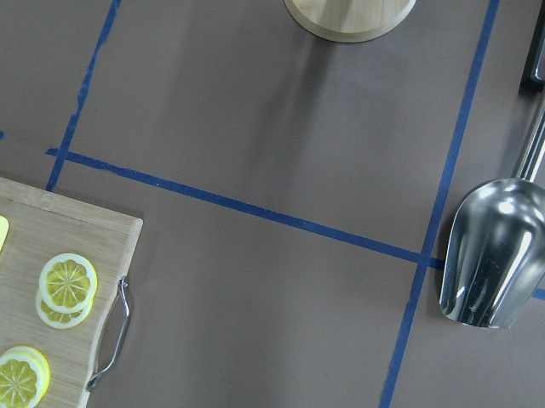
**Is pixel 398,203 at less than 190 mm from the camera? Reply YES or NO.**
NO

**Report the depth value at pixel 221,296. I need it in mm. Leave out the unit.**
407

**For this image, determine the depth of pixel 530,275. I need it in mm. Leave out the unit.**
363

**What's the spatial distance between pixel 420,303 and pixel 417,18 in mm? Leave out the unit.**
304

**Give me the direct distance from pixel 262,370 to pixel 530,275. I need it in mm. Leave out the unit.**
270

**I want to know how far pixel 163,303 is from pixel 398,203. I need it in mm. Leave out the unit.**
265

